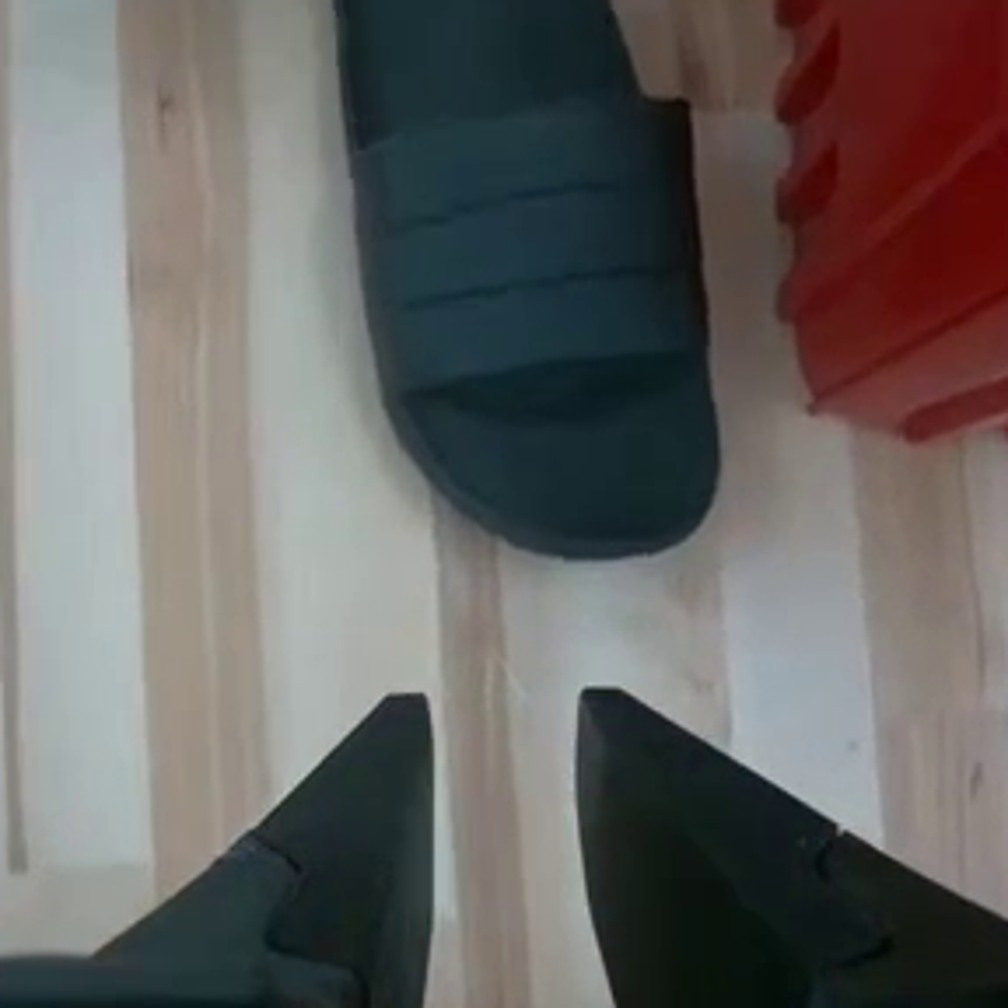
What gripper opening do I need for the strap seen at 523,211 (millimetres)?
64
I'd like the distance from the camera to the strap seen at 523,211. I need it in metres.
0.30
